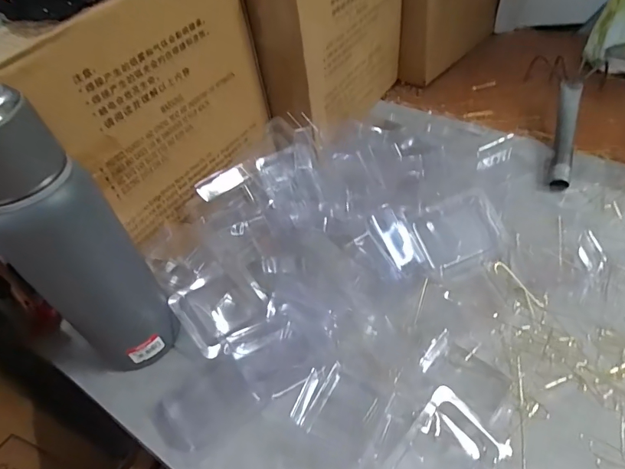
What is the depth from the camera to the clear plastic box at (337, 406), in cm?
37.8
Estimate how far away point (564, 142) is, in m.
0.574
